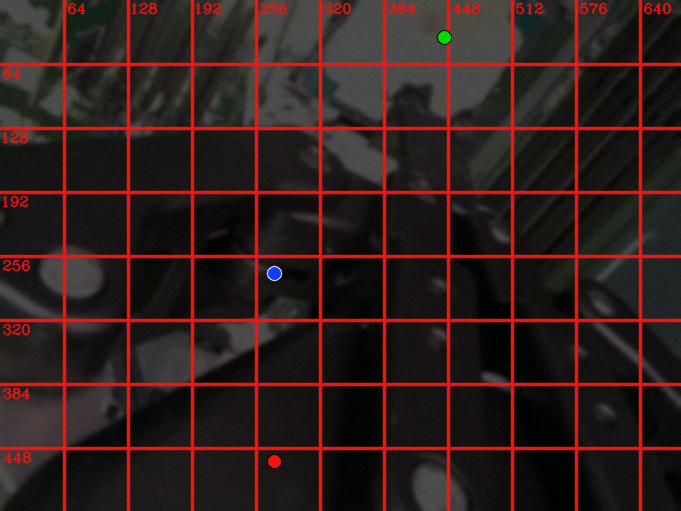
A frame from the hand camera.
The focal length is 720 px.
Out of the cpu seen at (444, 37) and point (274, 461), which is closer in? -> point (274, 461)
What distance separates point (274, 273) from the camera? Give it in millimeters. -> 111 mm
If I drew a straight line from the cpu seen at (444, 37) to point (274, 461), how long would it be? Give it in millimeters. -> 145 mm
